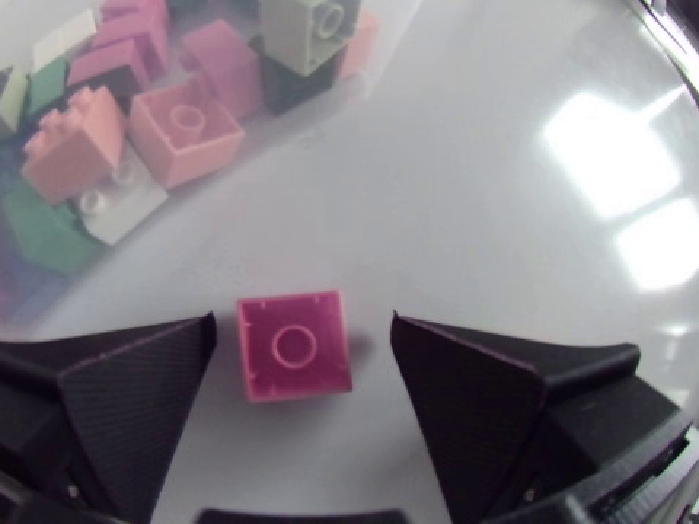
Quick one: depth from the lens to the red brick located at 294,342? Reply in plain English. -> About 97 millimetres from the camera.
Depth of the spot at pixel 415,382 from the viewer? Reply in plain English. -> Maybe 91 millimetres.
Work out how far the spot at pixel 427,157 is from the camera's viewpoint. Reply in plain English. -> Maybe 141 millimetres.
